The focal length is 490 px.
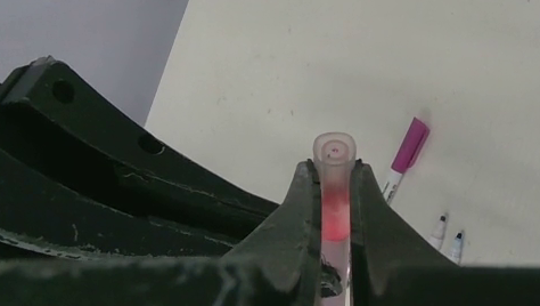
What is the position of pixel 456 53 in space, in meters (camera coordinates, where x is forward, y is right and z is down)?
(0.345, 0.138, -0.074)

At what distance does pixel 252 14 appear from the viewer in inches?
22.15

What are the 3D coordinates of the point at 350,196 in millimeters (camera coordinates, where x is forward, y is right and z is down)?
(112, 19, 10)

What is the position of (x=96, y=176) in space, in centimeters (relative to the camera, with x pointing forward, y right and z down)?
(17.9, -5.8, 0.7)

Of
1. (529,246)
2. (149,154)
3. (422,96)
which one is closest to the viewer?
(149,154)

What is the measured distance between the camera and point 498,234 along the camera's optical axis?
29.9 centimetres

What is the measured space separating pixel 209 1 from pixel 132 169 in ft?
1.685

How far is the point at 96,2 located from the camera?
71.2 centimetres

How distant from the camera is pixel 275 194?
47.2cm

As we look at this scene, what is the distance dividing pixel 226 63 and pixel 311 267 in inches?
20.64

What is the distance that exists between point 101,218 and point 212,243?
3.5 centimetres

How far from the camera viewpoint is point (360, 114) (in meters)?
0.407

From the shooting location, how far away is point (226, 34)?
0.597 m

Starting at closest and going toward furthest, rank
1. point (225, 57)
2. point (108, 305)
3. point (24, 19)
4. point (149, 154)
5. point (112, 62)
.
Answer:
point (108, 305), point (149, 154), point (225, 57), point (24, 19), point (112, 62)

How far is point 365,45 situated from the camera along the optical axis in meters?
0.418

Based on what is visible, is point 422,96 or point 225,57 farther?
point 225,57

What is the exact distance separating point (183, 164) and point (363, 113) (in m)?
0.248

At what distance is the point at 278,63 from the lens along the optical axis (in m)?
0.507

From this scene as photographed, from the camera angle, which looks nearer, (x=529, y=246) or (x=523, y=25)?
(x=529, y=246)

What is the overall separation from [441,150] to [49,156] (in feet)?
0.839

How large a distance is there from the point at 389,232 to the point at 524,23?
0.927 ft

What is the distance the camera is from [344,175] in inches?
5.16

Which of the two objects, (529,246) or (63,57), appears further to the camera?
(63,57)
